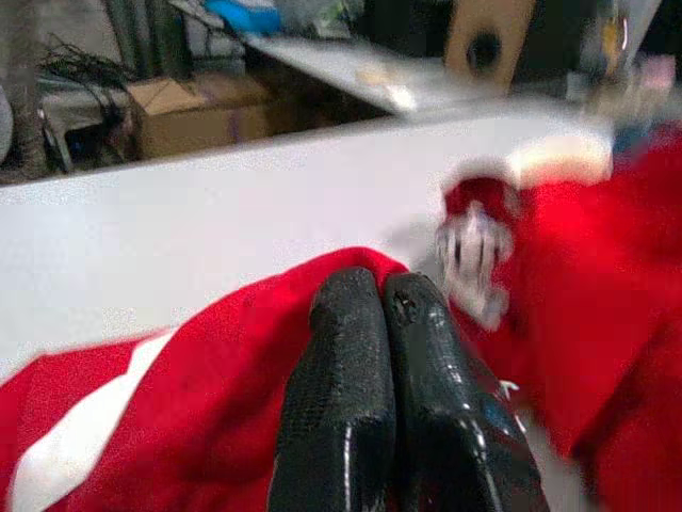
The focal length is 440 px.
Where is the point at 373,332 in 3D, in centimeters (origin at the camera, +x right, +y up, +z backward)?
(0.5, -1.2, -6.7)

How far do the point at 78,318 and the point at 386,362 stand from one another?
353 millimetres

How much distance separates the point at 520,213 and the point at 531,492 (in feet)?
0.865

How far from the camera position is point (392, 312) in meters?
0.077

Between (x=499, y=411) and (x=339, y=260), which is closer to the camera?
(x=499, y=411)

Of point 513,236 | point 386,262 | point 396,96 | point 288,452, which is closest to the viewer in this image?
point 288,452

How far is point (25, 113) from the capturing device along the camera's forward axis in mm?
1018

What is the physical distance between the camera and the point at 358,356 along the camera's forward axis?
0.202ft

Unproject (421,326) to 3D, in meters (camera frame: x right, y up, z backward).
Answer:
(0.012, -0.011, -0.069)

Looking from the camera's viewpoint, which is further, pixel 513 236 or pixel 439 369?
pixel 513 236

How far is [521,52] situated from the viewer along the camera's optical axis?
0.969 metres

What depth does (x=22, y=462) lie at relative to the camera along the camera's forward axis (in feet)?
0.638

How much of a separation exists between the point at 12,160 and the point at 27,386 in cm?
109.3

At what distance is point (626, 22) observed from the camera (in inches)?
40.36

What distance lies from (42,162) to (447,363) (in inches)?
52.20

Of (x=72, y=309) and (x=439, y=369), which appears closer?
(x=439, y=369)

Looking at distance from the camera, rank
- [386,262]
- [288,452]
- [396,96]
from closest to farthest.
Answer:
[288,452] < [386,262] < [396,96]

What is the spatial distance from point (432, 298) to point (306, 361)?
0.025 meters

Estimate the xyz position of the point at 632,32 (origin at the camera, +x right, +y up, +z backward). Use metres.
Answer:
(0.689, 0.536, -1.026)

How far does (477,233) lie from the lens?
0.333 meters

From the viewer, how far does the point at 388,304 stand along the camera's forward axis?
0.080 metres

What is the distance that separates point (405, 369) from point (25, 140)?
1.292m

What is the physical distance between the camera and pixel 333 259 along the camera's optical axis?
104mm
